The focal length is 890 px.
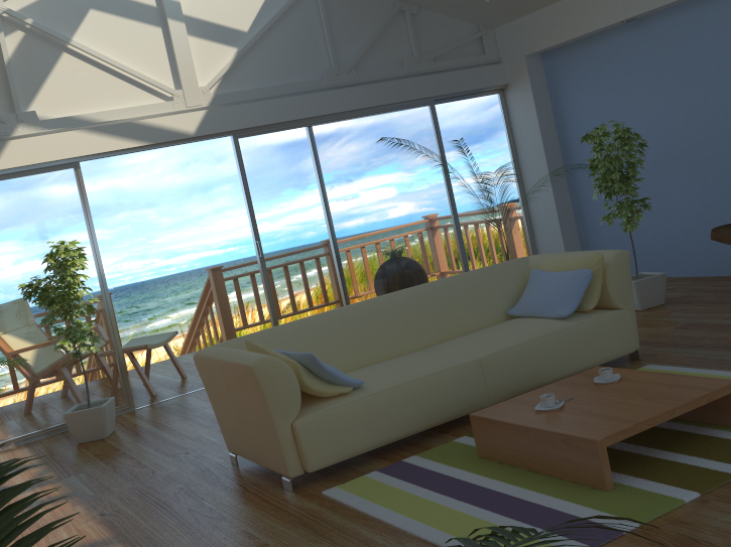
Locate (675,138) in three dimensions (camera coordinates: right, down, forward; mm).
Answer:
(2539, -1113, 7441)

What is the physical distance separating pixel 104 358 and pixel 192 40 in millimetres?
2664

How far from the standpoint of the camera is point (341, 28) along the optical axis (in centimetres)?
791

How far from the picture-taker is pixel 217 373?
4.52 meters

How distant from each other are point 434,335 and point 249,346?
121cm

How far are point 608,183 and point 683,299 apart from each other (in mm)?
1052

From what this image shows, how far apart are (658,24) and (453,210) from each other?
2.39 m

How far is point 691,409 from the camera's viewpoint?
12.0 ft

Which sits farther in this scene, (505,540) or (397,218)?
(397,218)

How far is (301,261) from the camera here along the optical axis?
7.64 m

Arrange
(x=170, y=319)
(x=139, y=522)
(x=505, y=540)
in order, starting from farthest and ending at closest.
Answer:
(x=170, y=319) → (x=139, y=522) → (x=505, y=540)

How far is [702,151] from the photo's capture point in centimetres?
725

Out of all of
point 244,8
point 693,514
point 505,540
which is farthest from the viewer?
point 244,8

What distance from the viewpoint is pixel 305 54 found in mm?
7729

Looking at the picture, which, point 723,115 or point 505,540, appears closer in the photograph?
point 505,540

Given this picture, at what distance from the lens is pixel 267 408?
4136mm

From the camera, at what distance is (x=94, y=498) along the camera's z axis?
15.6 ft

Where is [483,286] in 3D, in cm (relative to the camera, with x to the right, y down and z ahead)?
(72, 8, 555)

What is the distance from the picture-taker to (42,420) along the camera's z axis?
6.62 m

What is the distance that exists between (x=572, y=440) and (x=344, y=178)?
4.69 meters

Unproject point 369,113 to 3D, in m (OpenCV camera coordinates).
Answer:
(0.04, -1.44, 7.98)

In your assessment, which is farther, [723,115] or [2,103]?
[723,115]

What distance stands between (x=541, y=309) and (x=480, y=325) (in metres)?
0.42
